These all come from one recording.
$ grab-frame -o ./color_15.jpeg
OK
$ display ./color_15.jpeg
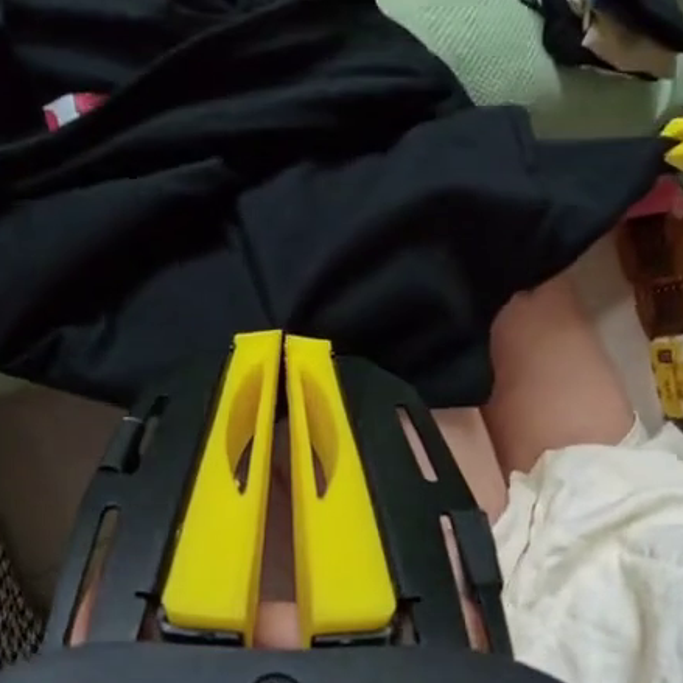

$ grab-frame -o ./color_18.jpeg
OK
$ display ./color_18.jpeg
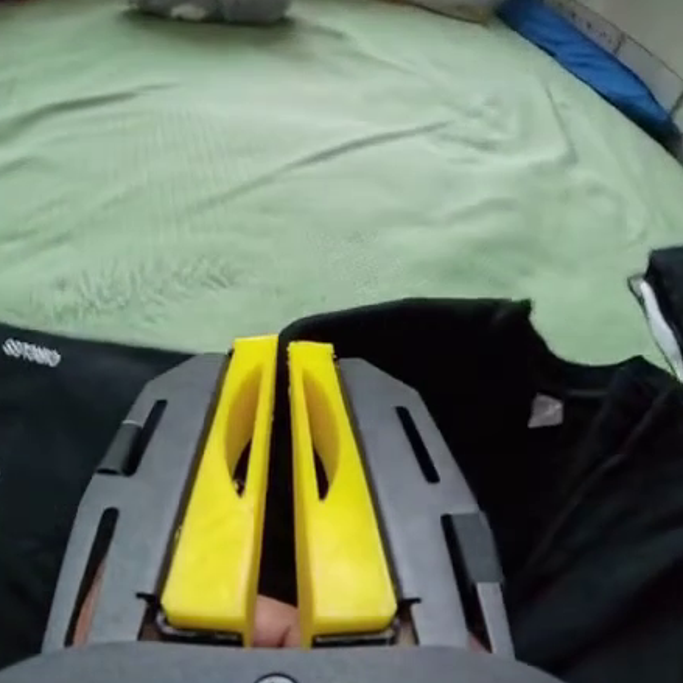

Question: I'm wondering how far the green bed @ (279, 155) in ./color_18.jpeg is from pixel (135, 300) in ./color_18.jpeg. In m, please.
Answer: 0.292

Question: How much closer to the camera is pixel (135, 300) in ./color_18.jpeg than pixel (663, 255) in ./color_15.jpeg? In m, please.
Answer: 0.840

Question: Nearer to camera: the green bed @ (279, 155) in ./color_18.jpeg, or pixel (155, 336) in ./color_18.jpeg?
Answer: pixel (155, 336) in ./color_18.jpeg

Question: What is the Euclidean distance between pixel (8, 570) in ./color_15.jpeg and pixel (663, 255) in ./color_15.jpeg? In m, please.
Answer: 1.867

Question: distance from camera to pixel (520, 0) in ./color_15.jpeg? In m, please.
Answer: 0.437

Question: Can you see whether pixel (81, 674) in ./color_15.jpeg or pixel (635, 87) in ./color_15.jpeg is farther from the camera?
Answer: pixel (635, 87) in ./color_15.jpeg

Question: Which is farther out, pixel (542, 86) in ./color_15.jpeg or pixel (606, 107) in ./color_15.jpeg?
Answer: pixel (606, 107) in ./color_15.jpeg

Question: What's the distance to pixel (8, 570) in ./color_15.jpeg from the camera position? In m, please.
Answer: 0.515

